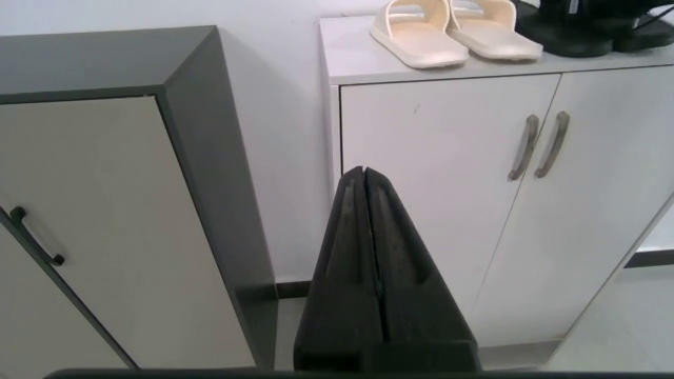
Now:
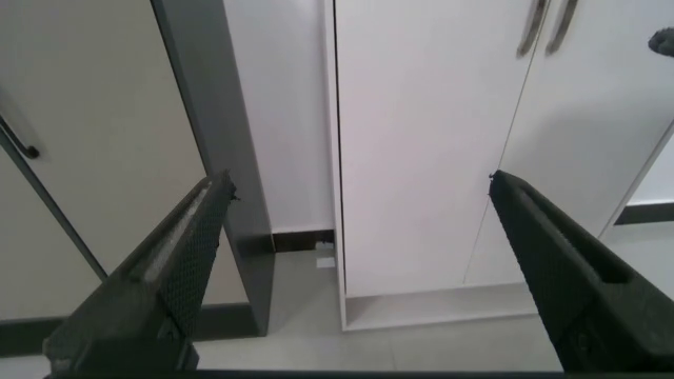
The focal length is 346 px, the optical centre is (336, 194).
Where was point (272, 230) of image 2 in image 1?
[275, 279]
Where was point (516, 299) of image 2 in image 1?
[516, 357]
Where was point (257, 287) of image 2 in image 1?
[261, 347]
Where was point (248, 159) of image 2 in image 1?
[253, 222]
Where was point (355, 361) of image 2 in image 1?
out of view
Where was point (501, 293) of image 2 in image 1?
[501, 350]
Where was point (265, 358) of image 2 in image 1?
out of view
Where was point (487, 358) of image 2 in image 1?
out of view
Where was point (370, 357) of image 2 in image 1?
out of view
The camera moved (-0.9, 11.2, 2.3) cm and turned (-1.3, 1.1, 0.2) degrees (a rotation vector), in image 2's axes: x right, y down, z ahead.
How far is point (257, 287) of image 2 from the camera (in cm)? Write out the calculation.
In image 1: (261, 347)
Lens distortion: small
Without the rotation = (261, 347) rotated by (1.3, -1.1, -0.2) degrees = (255, 339)
Shift in y = 339 - 287 = 52 px
Pixels from centre = 339 - 194 = 145 px
Depth = (focal length * move down - pixels from centre * move ahead) / shift = (346 * 11.2 - 145 * 2.3) / 52 = (3875.2 - 333.5) / 52 = 3541.7 / 52 = 68.1 cm
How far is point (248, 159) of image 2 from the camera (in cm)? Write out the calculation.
In image 1: (253, 222)
Lens distortion: small
Without the rotation = (253, 222) rotated by (1.3, -1.1, -0.2) degrees = (246, 215)
Shift in y = 215 - 159 = 56 px
Pixels from centre = 215 - 194 = 21 px
Depth = (focal length * move down - pixels from centre * move ahead) / shift = (346 * 11.2 - 21 * 2.3) / 56 = (3875.2 - 48.3) / 56 = 3826.9 / 56 = 68.3 cm
